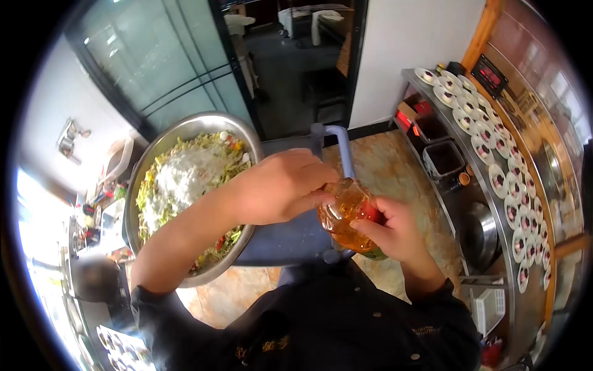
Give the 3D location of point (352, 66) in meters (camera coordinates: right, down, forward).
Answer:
(0.344, -0.960, 1.243)

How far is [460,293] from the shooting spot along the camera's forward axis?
4.089 ft

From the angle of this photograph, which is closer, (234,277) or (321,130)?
(321,130)

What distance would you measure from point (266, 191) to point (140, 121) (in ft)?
5.075

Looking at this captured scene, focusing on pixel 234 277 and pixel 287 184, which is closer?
pixel 287 184

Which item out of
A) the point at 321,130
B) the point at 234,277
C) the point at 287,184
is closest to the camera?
the point at 287,184

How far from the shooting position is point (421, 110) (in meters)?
1.520

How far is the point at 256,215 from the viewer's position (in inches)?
8.10

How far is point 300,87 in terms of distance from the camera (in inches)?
78.07

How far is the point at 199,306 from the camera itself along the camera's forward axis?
4.352 ft

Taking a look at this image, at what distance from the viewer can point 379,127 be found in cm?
201.9

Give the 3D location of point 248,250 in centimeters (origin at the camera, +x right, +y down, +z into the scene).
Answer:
(-20.9, 21.8, 61.4)

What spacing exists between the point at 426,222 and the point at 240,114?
1.884 m

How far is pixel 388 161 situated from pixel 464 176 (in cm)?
83.3

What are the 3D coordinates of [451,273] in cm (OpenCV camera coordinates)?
(146.5, 88.0, 138.6)

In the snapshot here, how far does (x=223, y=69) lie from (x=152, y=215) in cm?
98.5

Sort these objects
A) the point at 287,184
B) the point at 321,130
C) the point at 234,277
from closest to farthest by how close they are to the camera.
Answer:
the point at 287,184
the point at 321,130
the point at 234,277

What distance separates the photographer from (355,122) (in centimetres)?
182.6

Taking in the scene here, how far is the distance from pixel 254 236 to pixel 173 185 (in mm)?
325

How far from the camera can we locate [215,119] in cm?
65.4

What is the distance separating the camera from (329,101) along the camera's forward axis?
70.59 inches

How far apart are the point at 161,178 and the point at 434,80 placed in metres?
1.896
